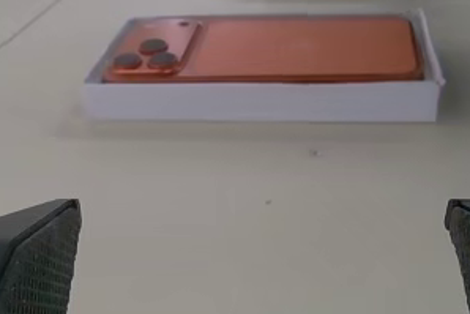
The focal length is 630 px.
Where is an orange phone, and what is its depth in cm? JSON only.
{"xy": [267, 48], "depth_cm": 32.9}
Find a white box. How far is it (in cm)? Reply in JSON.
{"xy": [380, 100], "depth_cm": 28.9}
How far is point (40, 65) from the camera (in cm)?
38.8
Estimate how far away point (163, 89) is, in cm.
30.9
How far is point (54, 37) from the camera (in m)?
0.425
